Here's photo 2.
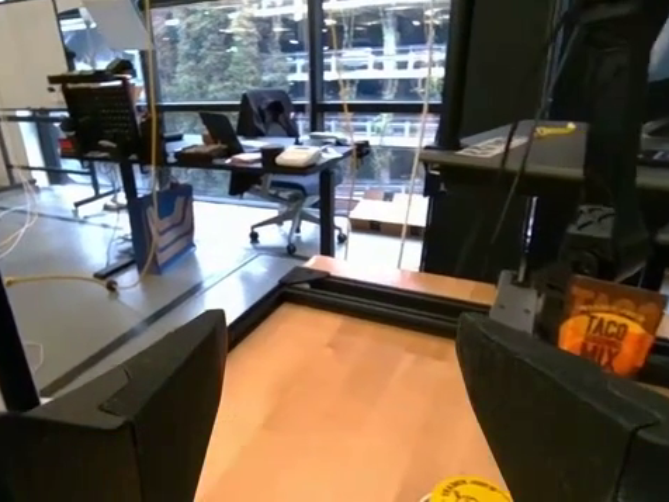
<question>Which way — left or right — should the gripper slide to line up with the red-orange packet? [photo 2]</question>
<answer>right</answer>
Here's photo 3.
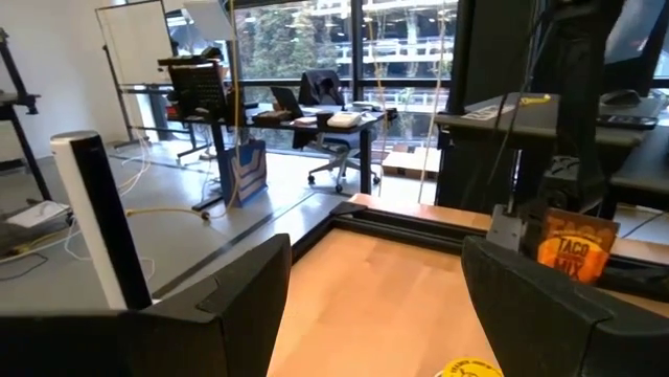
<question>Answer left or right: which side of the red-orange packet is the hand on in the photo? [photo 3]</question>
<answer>left</answer>
